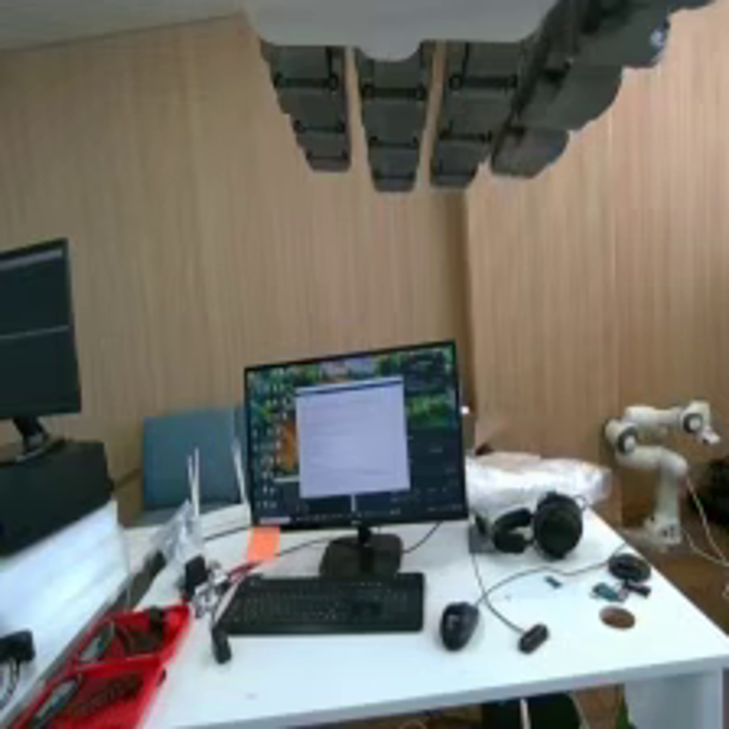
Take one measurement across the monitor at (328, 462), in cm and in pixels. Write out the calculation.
Real size ≈ 52.7 cm
Opposite edges: (250, 468), (464, 453)
Apparent size = √((464 - 250)² + (468 - 453)²) = 215 px
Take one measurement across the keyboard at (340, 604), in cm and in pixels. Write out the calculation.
Real size ≈ 41.9 cm
Opposite edges: (229, 607), (421, 602)
Apparent size = √((421 - 229)² + (607 - 602)²) = 192 px
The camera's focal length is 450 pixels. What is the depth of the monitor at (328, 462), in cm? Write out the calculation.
Depth = focal length × real size / apparent size = 450 × 52.7 / 215 = 110.3 cm
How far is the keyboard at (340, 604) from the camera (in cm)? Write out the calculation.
Depth = focal length × real size / apparent size = 450 × 41.9 / 192 = 98.2 cm
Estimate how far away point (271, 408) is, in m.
1.114
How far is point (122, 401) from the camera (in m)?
2.688
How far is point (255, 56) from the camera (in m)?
2.598
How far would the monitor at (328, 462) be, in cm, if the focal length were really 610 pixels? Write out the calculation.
Depth = focal length × real size / apparent size = 610 × 52.7 / 215 = 149.5 cm
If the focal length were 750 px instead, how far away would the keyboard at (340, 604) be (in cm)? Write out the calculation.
Depth = focal length × real size / apparent size = 750 × 41.9 / 192 = 163.7 cm
